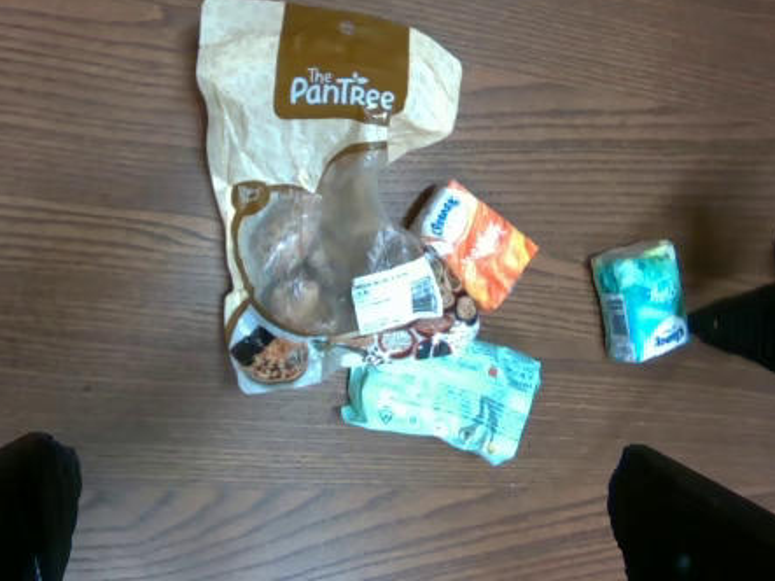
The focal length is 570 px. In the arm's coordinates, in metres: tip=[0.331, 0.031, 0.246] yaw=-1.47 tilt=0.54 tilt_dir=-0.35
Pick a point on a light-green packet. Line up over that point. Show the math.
Light-green packet: at (453, 398)
Where the gripper would land: (232, 337)
Error right in the picture ~ 0.133 m
Error up in the picture ~ -0.039 m
Picture right, in the arm's axes = (cos(yaw), sin(yaw)) = (cos(-1.47), sin(-1.47)) = (0.101, -0.995)
Picture up, in the arm's axes = (-sin(yaw), cos(yaw)) = (0.995, 0.101)
Move = error right * picture right + error up * picture up = 0.133 * (0.101, -0.995) + (-0.039) * (0.995, 0.101) = (-0.025, -0.136) m
Target = tip + move = (0.331, 0.031) + (-0.025, -0.136) = (0.306, -0.105) m
Length of the move = sqrt((-0.025)**2 + (-0.136)**2) = 0.138 m
Lined up before the move (within 0.02 m)? 0.138 >= 0.02, so no
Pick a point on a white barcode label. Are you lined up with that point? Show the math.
White barcode label: at (396, 294)
Where the gripper would land: (232, 337)
Error right in the picture ~ 0.085 m
Error up in the picture ~ 0.026 m
Picture right, in the arm's axes = (cos(yaw), sin(yaw)) = (cos(-1.47), sin(-1.47)) = (0.101, -0.995)
Picture up, in the arm's axes = (-sin(yaw), cos(yaw)) = (0.995, 0.101)
Move = error right * picture right + error up * picture up = 0.085 * (0.101, -0.995) + 0.026 * (0.995, 0.101) = (0.034, -0.082) m
Target = tip + move = (0.331, 0.031) + (0.034, -0.082) = (0.365, -0.051) m
Length of the move = sqrt(0.034**2 + (-0.082)**2) = 0.089 m
Lined up (within 0.02 m)? 0.089 >= 0.02, so no
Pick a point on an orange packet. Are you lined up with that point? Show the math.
Orange packet: at (485, 249)
Where the gripper would land: (232, 337)
Error right in the picture ~ 0.153 m
Error up in the picture ~ 0.053 m
Picture right, in the arm's axes = (cos(yaw), sin(yaw)) = (cos(-1.47), sin(-1.47)) = (0.101, -0.995)
Picture up, in the arm's axes = (-sin(yaw), cos(yaw)) = (0.995, 0.101)
Move = error right * picture right + error up * picture up = 0.153 * (0.101, -0.995) + 0.053 * (0.995, 0.101) = (0.068, -0.147) m
Target = tip + move = (0.331, 0.031) + (0.068, -0.147) = (0.399, -0.116) m
Length of the move = sqrt(0.068**2 + (-0.147)**2) = 0.162 m
Lined up (within 0.02 m)? 0.162 >= 0.02, so no
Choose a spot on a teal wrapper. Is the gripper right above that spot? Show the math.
Teal wrapper: at (637, 277)
Where the gripper would land: (232, 337)
Error right in the picture ~ 0.258 m
Error up in the picture ~ 0.036 m
Picture right, in the arm's axes = (cos(yaw), sin(yaw)) = (cos(-1.47), sin(-1.47)) = (0.101, -0.995)
Picture up, in the arm's axes = (-sin(yaw), cos(yaw)) = (0.995, 0.101)
Move = error right * picture right + error up * picture up = 0.258 * (0.101, -0.995) + 0.036 * (0.995, 0.101) = (0.062, -0.253) m
Target = tip + move = (0.331, 0.031) + (0.062, -0.253) = (0.393, -0.222) m
Length of the move = sqrt(0.062**2 + (-0.253)**2) = 0.260 m
Lined up (within 0.02 m)? 0.260 >= 0.02, so no
